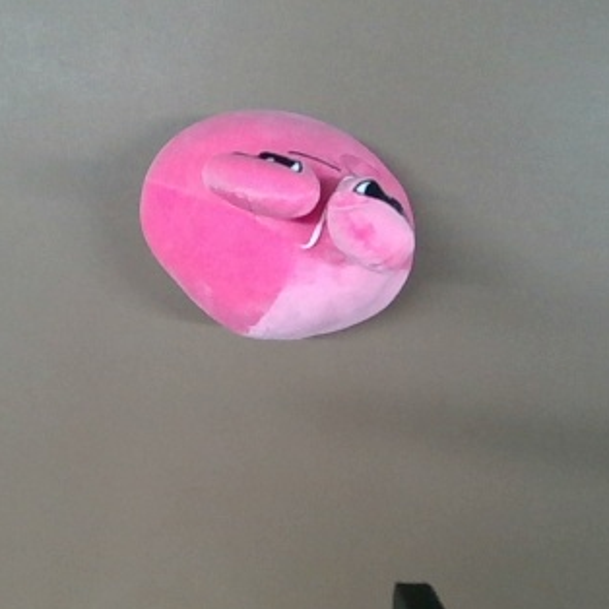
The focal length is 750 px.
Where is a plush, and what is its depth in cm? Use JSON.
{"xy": [280, 224], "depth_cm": 42.5}
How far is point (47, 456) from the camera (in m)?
0.637
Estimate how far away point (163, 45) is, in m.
0.547
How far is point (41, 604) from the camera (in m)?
0.674
